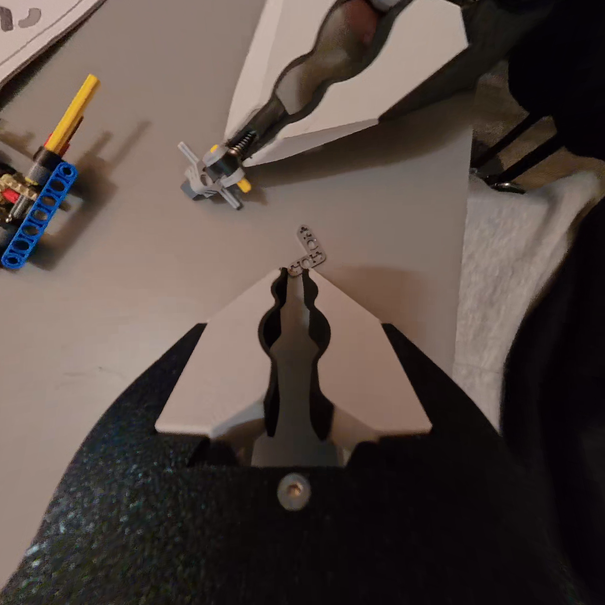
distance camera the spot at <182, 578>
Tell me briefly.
The camera sees the spot at <182, 578> at a depth of 0.040 m.

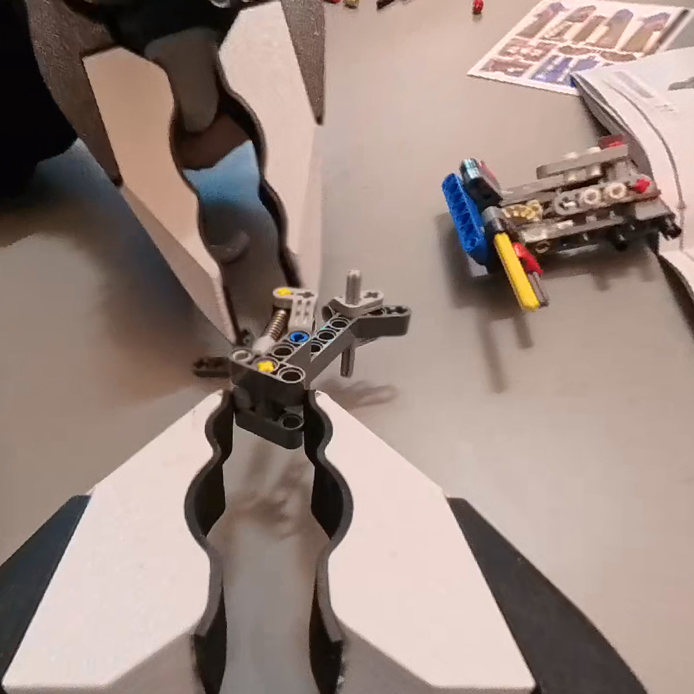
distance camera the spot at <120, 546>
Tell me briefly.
The camera sees the spot at <120, 546> at a depth of 0.073 m.

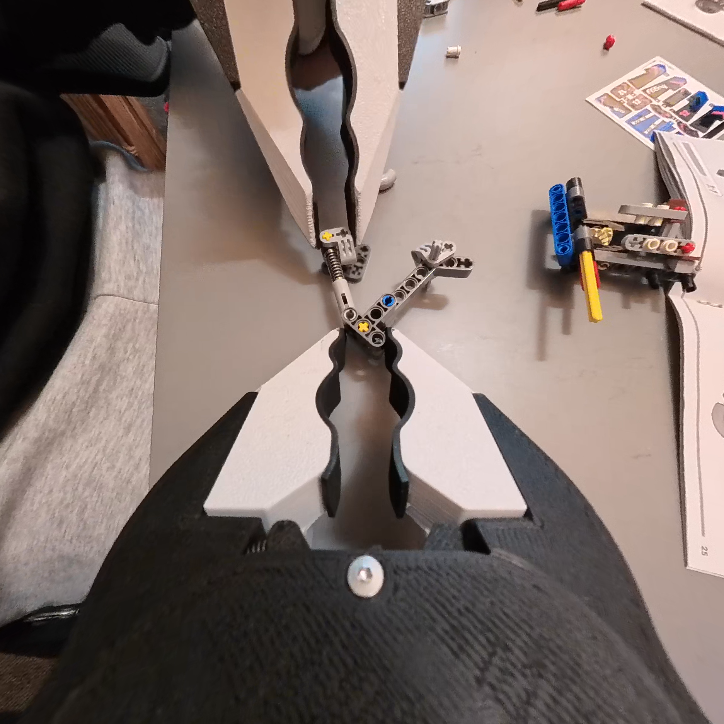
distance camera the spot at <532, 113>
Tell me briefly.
The camera sees the spot at <532, 113> at a depth of 0.216 m.

